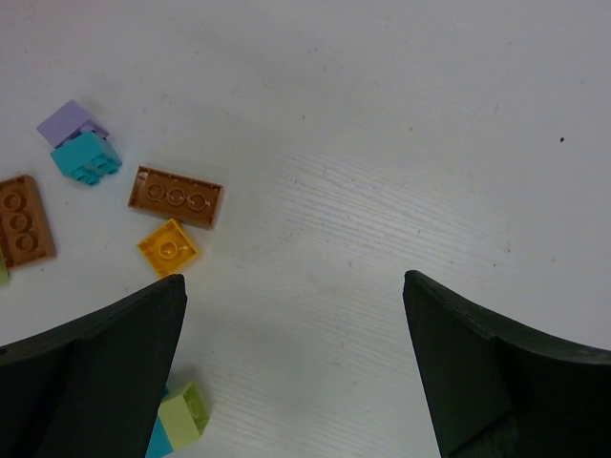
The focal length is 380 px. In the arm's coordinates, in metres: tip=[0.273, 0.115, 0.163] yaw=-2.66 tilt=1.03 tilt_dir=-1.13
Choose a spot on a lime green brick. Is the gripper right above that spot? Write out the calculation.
Lime green brick: at (183, 415)
Where the gripper would land: (291, 285)
Offset right in the picture ≈ -0.072 m
Offset up in the picture ≈ -0.083 m
Picture right, in the arm's axes = (cos(yaw), sin(yaw)) = (cos(-2.66), sin(-2.66)) = (-0.886, -0.463)
Picture up, in the arm's axes = (-sin(yaw), cos(yaw)) = (0.463, -0.886)
Move = offset right × picture right + offset up × picture up = -0.072 × (-0.886, -0.463) + (-0.083) × (0.463, -0.886) = (0.025, 0.107) m
New position = tip + move = (0.273, 0.115) + (0.025, 0.107) = (0.298, 0.222) m
Distance to move = √(0.025² + 0.107²) = 0.110 m
Lined up (within 0.02 m)? 0.110 ≥ 0.02, so no
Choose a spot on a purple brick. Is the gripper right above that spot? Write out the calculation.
Purple brick: at (71, 119)
Where the gripper would land: (291, 285)
Offset right in the picture ≈ -0.153 m
Offset up in the picture ≈ 0.116 m
Picture right, in the arm's axes = (cos(yaw), sin(yaw)) = (cos(-2.66), sin(-2.66)) = (-0.886, -0.463)
Picture up, in the arm's axes = (-sin(yaw), cos(yaw)) = (0.463, -0.886)
Move = offset right × picture right + offset up × picture up = -0.153 × (-0.886, -0.463) + 0.116 × (0.463, -0.886) = (0.189, -0.032) m
New position = tip + move = (0.273, 0.115) + (0.189, -0.032) = (0.462, 0.083) m
Distance to move = √(0.189² + (-0.032)²) = 0.192 m
Lined up (within 0.02 m)? 0.192 ≥ 0.02, so no
